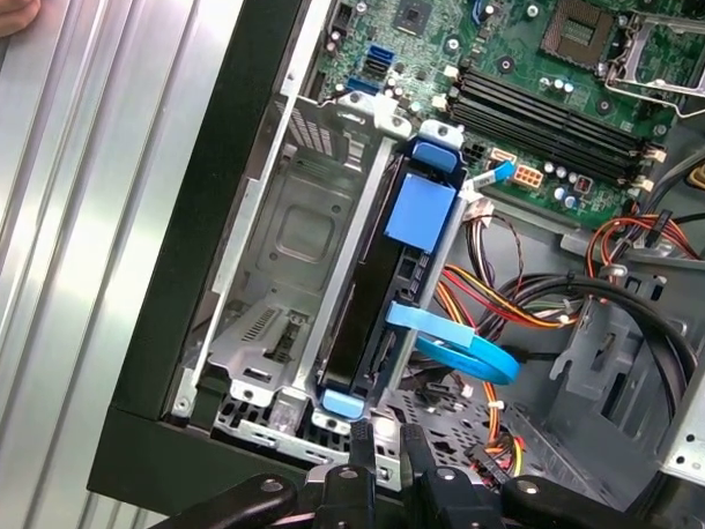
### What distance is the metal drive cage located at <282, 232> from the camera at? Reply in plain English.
The metal drive cage located at <282, 232> appears at a camera distance of 33.5cm.

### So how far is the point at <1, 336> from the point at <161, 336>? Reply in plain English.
The vector from the point at <1, 336> to the point at <161, 336> has a length of 26.4cm.

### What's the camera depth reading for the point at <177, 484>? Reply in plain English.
The range from the camera to the point at <177, 484> is 17.2cm.

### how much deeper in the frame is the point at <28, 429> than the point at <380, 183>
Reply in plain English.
In this image, the point at <28, 429> is behind the point at <380, 183> by roughly 16.5cm.

